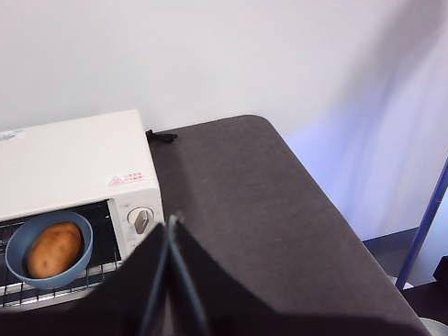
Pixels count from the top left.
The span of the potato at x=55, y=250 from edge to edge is 7 centimetres.
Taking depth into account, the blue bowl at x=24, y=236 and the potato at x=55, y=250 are 6 centimetres apart.
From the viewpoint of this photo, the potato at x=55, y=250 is 57 centimetres away.
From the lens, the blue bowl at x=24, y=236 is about 59 centimetres away.
